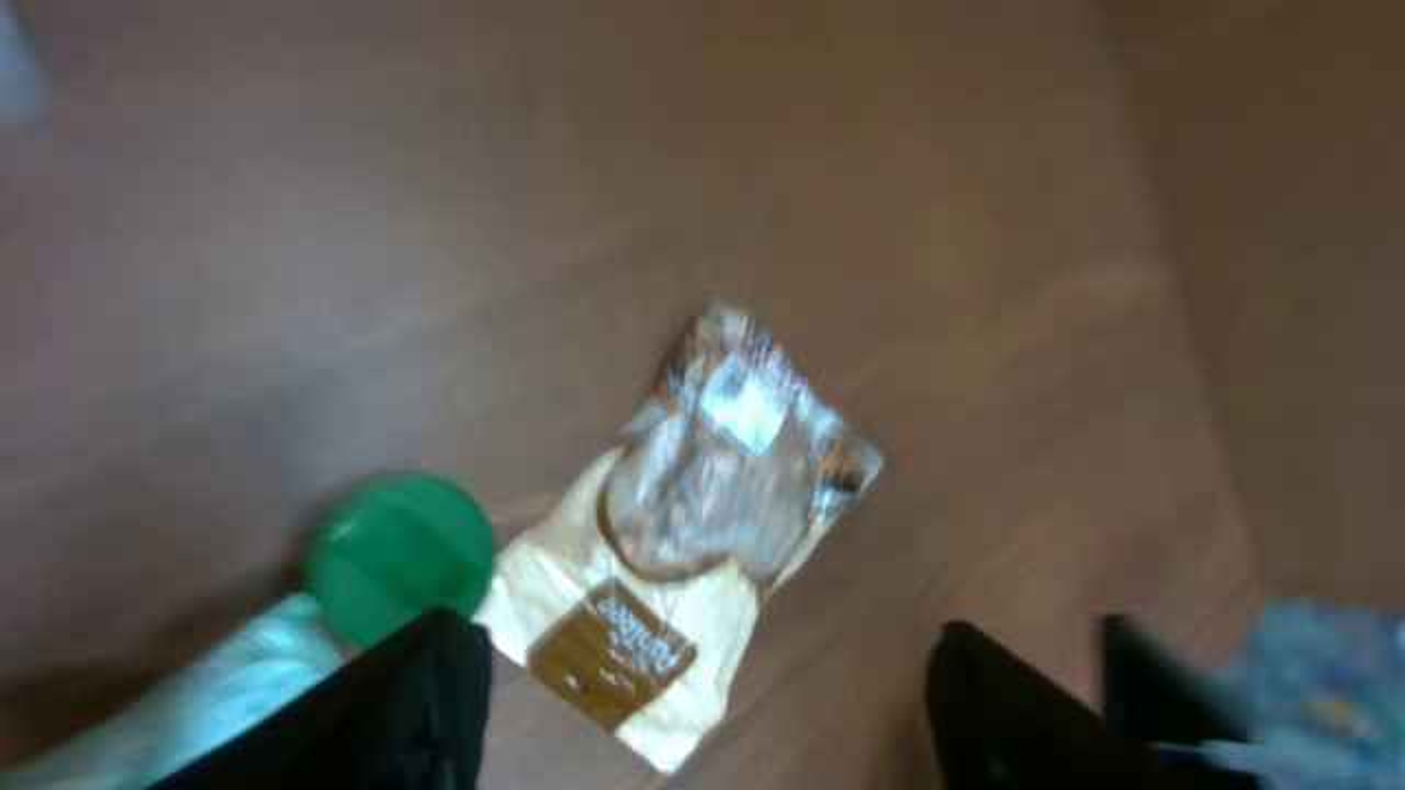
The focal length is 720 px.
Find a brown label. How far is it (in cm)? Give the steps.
Position in the image: (611, 657)
Opposite edges: (568, 699), (653, 613)
Span in pixels = √((653 − 568)² + (699 − 613)²) = 121 px
Actual span ≈ 6.3 cm
Depth = focal length × actual span ÷ span in pixels = 720 × 6.3 ÷ 121 = 37.5 cm
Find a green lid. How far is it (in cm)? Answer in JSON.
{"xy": [402, 549], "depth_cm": 26.0}
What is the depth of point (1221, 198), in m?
0.712
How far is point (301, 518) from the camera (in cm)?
31.6
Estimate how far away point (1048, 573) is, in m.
0.588
